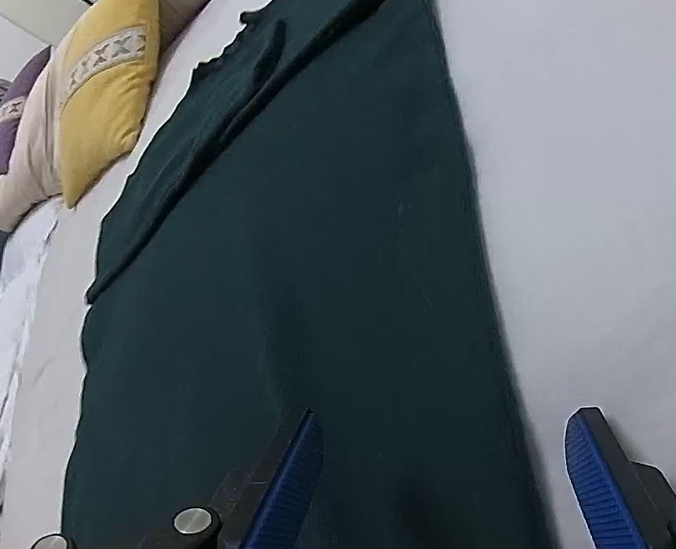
> Which of point <627, 268> and the yellow pillow is the camera farther from?
yellow pillow
> depth check: the dark green garment at pixel <307, 252> vs point <22, 276>, which is farther
point <22, 276>
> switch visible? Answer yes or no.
No.
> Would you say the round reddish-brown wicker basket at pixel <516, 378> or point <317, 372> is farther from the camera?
No round reddish-brown wicker basket in this image.
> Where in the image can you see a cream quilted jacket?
Not in view.
